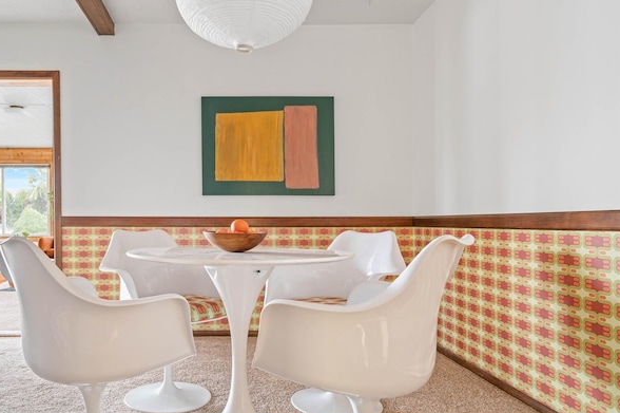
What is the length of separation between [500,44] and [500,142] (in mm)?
541

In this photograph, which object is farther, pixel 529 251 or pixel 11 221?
pixel 11 221

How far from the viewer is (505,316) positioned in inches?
94.6

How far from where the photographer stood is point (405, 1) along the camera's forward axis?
332cm

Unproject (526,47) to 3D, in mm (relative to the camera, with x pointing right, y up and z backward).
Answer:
(1096, 806, -2289)

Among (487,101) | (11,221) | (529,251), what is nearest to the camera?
(529,251)

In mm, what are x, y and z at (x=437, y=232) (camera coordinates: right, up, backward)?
(903, -187, -3214)

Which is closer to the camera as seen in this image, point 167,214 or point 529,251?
point 529,251

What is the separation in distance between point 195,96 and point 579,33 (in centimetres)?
269

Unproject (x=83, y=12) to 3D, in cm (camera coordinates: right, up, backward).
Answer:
(-161, 138, -324)

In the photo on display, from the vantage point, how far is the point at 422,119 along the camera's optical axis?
3535 mm

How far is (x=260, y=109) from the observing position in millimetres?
3636

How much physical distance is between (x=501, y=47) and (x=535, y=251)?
1.15m

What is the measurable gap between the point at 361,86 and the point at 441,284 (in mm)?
2566

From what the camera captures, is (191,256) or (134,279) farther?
(134,279)

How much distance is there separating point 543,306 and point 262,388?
147 cm

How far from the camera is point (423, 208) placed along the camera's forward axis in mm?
3508

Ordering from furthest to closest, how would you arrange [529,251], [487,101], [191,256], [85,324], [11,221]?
[11,221] > [487,101] > [529,251] > [191,256] > [85,324]

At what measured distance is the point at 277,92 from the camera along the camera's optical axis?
3.66 metres

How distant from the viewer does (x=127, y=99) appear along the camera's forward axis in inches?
143

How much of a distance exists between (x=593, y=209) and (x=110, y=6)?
3.37 m

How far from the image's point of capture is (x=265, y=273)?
6.00 feet

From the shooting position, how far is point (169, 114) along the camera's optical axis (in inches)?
143
